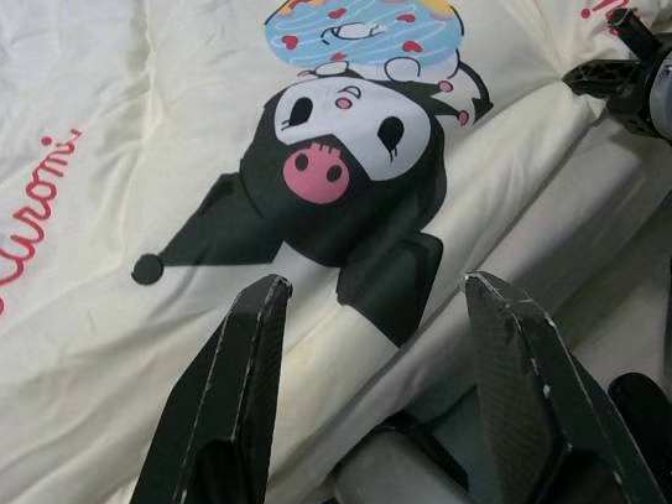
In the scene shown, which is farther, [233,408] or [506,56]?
[506,56]

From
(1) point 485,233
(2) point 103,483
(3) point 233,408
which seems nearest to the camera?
(3) point 233,408

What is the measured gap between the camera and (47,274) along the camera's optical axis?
1.067 feet

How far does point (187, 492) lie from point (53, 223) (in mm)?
331

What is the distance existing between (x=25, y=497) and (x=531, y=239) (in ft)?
1.11

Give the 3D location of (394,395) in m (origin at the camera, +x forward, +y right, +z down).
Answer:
(0.325, 0.037, 0.092)

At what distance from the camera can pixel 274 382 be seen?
0.10 m

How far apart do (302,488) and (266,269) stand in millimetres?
134

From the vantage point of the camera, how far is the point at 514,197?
13.43 inches

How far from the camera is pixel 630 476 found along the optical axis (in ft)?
0.21

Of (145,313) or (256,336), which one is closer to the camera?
(256,336)

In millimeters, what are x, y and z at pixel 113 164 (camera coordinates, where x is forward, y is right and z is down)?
(360, -158, -62)

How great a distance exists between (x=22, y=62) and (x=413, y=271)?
0.36m

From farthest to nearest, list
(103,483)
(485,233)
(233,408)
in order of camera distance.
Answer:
(485,233), (103,483), (233,408)

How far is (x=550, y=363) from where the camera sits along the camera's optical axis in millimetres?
78

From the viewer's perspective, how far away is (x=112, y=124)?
378mm

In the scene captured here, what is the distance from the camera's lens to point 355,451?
1.046ft

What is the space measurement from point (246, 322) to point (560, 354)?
0.05 metres

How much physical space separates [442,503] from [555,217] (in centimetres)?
20.1

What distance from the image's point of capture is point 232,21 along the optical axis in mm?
413

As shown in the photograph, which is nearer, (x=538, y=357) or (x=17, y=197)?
(x=538, y=357)

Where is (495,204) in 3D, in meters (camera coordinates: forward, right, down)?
(0.339, 0.107, -0.031)

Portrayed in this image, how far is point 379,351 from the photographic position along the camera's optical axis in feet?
1.03
